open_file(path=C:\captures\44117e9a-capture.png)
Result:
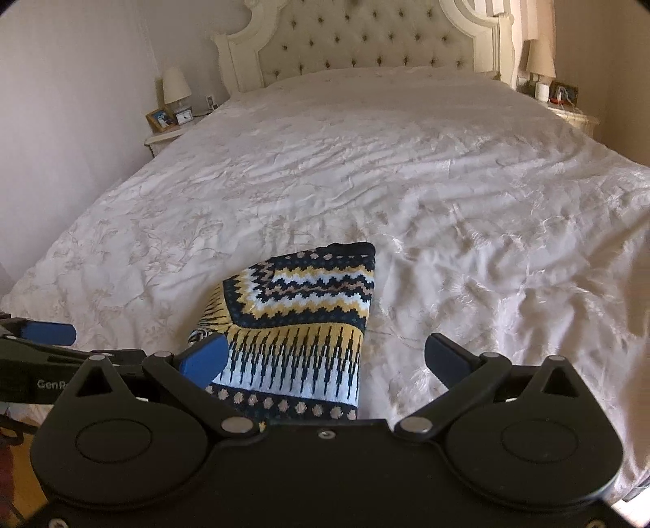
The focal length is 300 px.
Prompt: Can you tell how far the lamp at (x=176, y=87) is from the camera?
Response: 1529mm.

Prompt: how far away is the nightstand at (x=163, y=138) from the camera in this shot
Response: 1560mm.

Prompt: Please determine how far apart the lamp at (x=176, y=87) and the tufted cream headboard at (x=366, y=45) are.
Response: 1223mm.

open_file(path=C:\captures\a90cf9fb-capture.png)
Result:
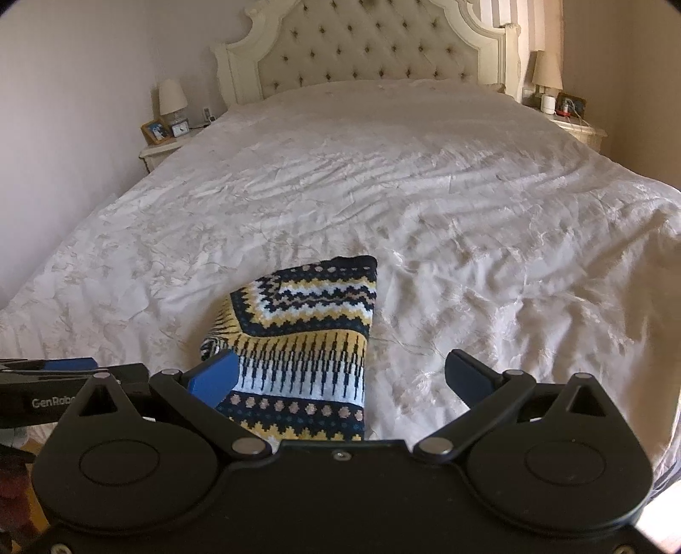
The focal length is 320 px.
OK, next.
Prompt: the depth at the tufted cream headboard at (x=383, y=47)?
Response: 1384mm.

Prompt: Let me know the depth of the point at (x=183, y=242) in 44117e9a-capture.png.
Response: 552mm.

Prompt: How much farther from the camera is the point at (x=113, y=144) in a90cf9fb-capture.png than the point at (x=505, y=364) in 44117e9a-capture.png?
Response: 1291mm.

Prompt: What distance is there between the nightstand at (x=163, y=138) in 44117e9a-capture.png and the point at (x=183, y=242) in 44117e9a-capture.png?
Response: 1469mm.

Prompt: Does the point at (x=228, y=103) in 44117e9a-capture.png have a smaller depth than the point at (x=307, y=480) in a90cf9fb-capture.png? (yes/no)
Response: No.

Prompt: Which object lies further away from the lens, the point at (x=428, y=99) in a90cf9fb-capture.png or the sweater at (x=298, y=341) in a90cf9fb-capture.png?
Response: The point at (x=428, y=99) in a90cf9fb-capture.png.

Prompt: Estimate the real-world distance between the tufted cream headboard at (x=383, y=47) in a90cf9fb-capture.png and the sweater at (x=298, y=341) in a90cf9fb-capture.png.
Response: 1720mm.

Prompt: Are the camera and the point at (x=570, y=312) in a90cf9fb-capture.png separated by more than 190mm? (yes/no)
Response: Yes.

